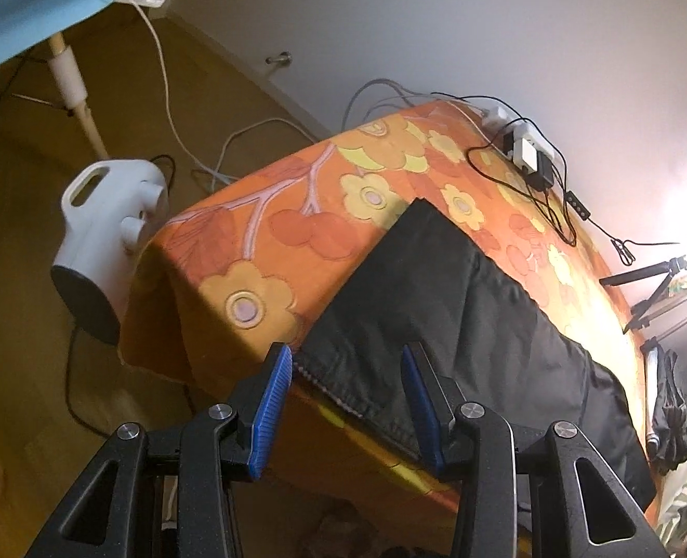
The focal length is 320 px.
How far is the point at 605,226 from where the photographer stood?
0.52 meters

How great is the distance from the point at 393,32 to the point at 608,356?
30.50 inches

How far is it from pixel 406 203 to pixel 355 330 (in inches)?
6.07

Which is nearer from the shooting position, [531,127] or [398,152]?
[398,152]

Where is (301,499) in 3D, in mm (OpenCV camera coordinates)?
(-74, 384, 457)

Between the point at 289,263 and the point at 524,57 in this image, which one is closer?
the point at 289,263

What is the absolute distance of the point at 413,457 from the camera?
177 mm

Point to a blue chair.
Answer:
[15,11]

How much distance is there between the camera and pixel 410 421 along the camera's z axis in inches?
7.34

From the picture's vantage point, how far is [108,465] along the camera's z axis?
5.1 cm

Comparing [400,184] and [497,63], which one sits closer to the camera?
[400,184]

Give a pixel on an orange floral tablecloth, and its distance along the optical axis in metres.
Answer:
(301, 214), 0.242 metres

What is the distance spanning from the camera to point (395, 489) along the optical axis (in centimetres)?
18.6

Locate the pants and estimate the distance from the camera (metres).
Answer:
(436,307), 0.242 metres

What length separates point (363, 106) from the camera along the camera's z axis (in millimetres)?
723

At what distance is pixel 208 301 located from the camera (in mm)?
181

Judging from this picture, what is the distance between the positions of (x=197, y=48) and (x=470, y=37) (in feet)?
3.05

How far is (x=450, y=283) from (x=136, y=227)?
0.33m

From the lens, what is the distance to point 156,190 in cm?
32.8

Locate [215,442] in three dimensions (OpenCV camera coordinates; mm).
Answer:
(-30, 39, 64)

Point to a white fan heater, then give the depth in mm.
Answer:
(103, 235), 268 mm
